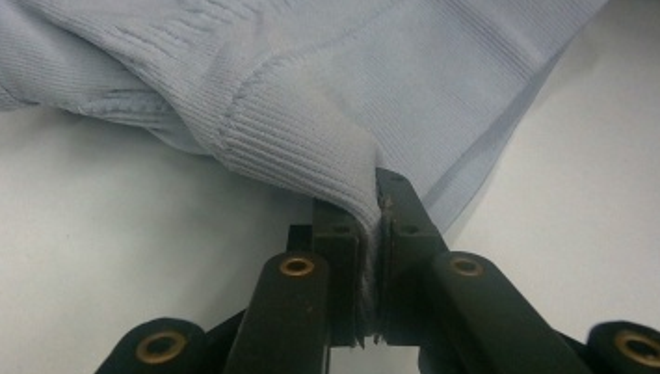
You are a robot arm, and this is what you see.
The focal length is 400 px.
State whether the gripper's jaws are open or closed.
The gripper is closed, pinching part of the fabric.
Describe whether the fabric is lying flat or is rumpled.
Rumpled, with loose folds
I'm trying to tell which is farther from the camera, the surface at (335, 239) or the surface at (93, 71).
surface at (93, 71)
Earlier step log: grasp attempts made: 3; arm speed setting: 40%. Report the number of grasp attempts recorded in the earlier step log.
3 attempts
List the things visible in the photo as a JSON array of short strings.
["pale blue-grey ribbed fabric", "black gripper", "white surface"]
